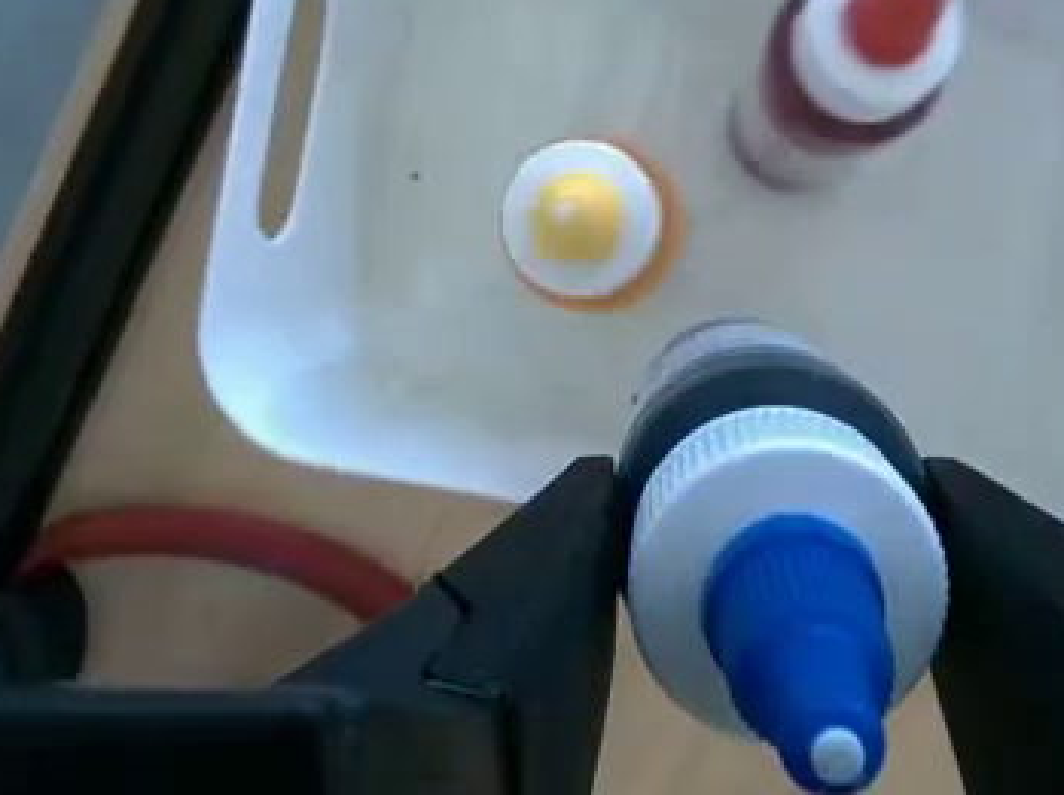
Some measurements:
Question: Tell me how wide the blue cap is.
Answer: 12 millimeters

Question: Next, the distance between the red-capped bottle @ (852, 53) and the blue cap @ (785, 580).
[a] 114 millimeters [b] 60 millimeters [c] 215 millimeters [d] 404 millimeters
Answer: [a]

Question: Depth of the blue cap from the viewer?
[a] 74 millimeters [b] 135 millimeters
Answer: [a]

